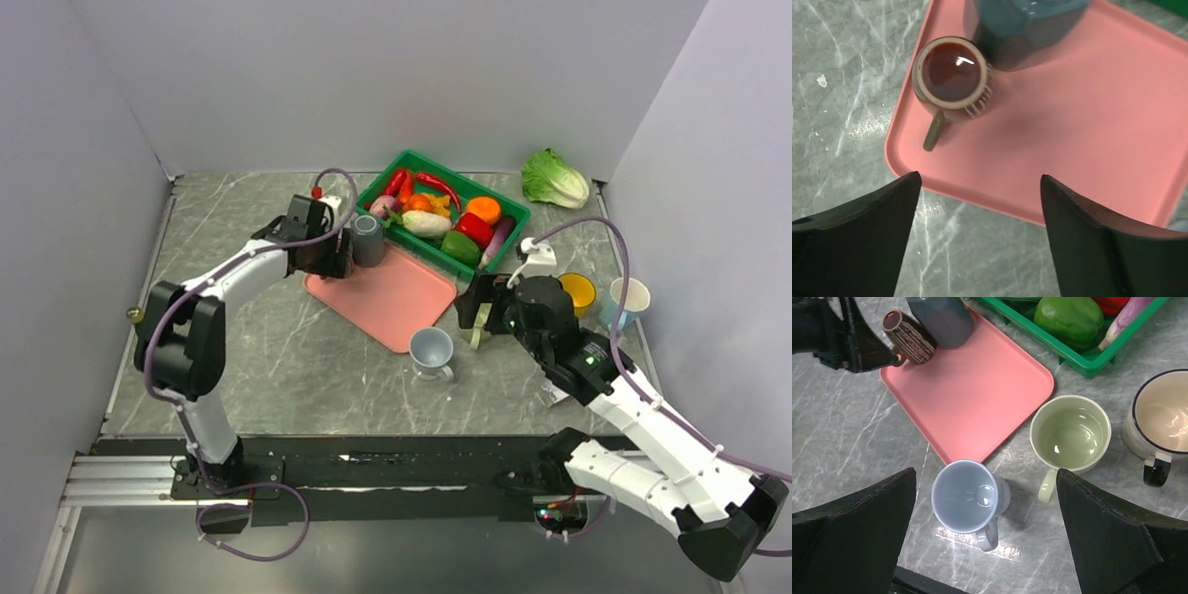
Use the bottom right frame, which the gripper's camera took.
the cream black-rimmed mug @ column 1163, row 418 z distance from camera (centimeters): 31.4
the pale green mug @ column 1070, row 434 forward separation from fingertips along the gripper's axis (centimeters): 15.4
